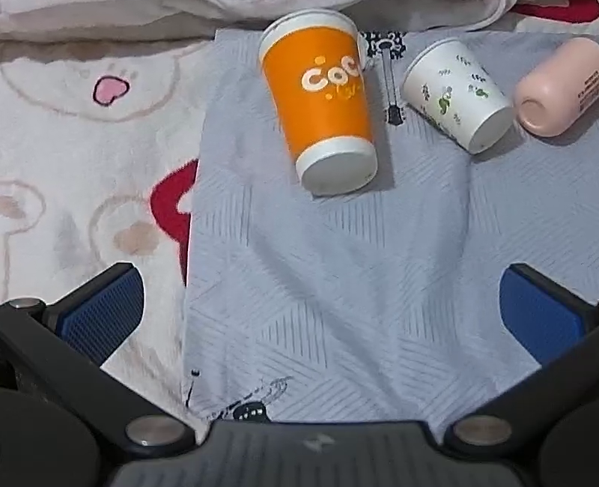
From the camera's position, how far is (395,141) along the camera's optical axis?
465mm

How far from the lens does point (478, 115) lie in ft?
1.345

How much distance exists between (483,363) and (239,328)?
16.5 centimetres

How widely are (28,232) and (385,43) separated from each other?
37.1 centimetres

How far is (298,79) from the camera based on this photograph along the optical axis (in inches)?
16.26

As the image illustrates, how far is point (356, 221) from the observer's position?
1.387 ft

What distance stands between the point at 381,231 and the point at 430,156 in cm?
8.5

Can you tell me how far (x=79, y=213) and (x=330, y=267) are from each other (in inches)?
8.05

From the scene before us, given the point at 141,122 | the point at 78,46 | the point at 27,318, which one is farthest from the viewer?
the point at 78,46

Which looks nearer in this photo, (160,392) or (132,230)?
(160,392)

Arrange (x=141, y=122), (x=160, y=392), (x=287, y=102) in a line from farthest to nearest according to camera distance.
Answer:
(x=141, y=122)
(x=287, y=102)
(x=160, y=392)

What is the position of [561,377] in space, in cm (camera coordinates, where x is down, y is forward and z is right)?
(2.1, 7.4, 3.8)

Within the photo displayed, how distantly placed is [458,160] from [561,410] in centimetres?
39.8

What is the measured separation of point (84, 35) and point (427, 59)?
34.3 centimetres

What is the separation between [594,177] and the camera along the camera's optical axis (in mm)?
444

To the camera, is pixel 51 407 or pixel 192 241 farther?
pixel 192 241

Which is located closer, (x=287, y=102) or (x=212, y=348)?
(x=212, y=348)

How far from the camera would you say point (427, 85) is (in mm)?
435

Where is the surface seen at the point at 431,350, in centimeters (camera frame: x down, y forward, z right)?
(7.2, 35.8, 8.6)

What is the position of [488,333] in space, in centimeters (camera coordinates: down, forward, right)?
(6.6, 37.2, 13.0)

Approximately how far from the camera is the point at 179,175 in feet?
1.515

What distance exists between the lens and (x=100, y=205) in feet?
1.428

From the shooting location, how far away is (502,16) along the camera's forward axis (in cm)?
57.0
